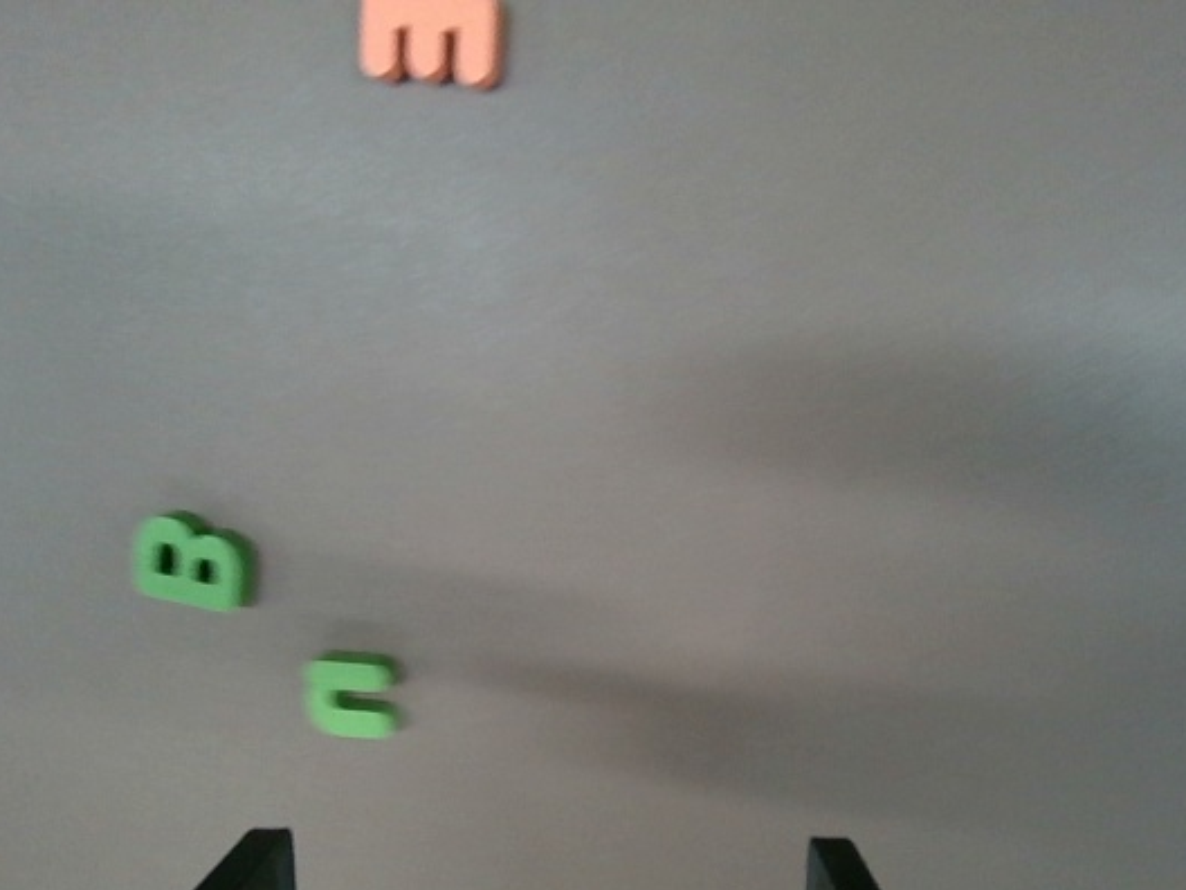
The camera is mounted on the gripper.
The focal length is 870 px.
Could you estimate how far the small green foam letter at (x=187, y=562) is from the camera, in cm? 24.5 centimetres.
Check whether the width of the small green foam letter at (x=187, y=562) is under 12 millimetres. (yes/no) No.
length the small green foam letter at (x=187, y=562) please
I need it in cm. 3.5 centimetres.
